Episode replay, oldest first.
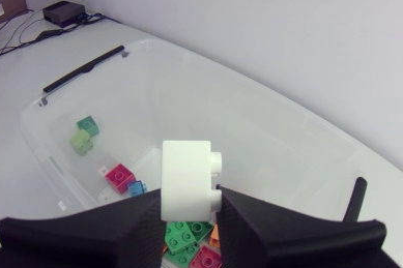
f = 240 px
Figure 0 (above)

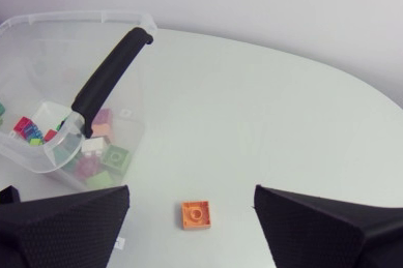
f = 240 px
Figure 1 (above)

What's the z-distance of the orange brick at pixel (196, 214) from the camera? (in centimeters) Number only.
27.3
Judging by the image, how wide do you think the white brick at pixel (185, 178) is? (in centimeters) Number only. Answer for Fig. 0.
2.0
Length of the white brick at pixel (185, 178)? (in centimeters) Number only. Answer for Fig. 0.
3.3
